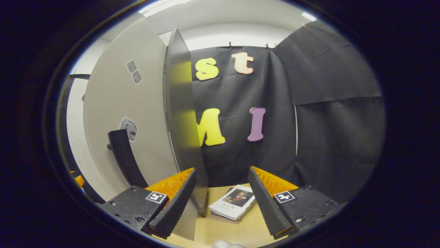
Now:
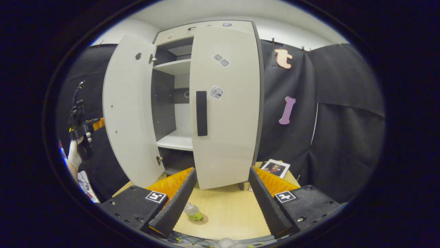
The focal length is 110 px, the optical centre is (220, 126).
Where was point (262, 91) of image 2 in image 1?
[168, 117]
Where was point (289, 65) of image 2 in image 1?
[251, 69]
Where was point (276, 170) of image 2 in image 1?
[241, 198]
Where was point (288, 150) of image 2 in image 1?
[269, 167]
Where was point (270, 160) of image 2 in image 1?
[237, 186]
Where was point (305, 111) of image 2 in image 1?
[280, 120]
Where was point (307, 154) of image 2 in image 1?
[294, 166]
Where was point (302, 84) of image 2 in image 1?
[271, 88]
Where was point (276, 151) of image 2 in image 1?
hidden
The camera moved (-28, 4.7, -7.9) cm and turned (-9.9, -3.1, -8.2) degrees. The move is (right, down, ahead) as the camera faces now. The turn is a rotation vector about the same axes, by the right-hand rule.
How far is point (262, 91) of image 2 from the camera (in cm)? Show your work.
Match in image 1: (168, 117)
Lens distortion: too large to triangulate
Depth ≈ 36.8 cm
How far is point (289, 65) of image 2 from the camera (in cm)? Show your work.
Match in image 1: (251, 69)
Lens distortion: too large to triangulate
Depth ≈ 72.9 cm
